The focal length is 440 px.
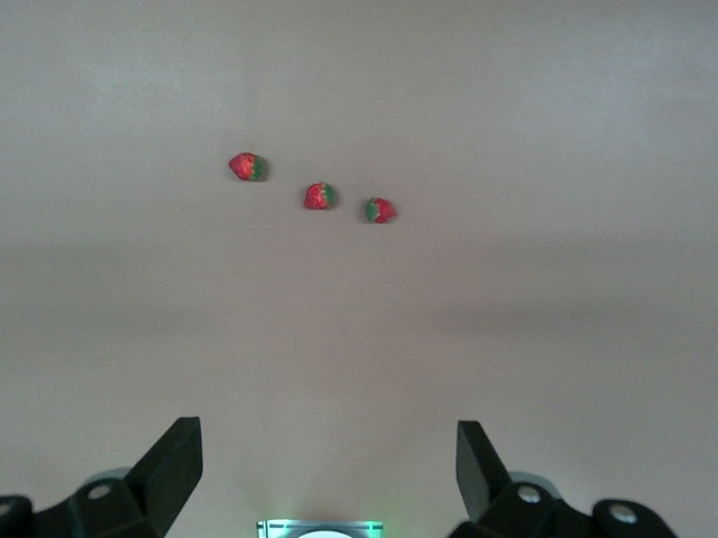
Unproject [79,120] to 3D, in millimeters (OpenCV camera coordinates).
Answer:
(-329, -175, 499)

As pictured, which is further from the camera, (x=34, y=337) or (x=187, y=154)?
(x=34, y=337)

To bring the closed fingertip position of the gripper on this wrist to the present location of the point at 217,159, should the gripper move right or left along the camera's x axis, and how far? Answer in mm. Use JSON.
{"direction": "left", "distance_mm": 161}

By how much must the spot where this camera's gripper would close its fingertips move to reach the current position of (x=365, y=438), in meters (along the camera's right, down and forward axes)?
(0.016, 0.183, 0.461)

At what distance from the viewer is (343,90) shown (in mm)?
493

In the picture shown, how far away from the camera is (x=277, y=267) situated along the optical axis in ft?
1.812

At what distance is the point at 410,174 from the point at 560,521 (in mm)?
457

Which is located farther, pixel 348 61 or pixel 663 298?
pixel 663 298

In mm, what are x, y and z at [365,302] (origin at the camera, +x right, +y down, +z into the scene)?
(4, 41, 565)

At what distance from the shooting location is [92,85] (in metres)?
0.489

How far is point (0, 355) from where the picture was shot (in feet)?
1.915

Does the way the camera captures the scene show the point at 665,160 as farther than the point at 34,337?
No

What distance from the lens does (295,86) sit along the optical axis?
0.492 metres

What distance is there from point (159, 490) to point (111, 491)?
15mm

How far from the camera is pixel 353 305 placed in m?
0.567

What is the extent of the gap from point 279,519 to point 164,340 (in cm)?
33.5

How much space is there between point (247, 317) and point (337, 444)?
0.751 feet

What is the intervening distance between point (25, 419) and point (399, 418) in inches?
20.99

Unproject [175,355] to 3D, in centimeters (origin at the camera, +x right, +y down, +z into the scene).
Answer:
(-25.2, 11.5, 58.5)

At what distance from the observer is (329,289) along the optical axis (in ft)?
1.840

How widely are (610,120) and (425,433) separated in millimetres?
471

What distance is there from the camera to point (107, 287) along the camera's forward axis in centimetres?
55.7

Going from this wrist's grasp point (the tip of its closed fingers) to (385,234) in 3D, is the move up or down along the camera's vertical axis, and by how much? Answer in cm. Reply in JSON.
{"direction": "up", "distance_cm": 10.4}

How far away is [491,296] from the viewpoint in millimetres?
564

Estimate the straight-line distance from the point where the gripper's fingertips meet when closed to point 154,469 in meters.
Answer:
0.066

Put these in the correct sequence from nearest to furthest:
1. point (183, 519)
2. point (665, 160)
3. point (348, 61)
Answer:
1. point (348, 61)
2. point (665, 160)
3. point (183, 519)

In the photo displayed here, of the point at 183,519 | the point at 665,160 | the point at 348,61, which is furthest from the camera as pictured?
the point at 183,519
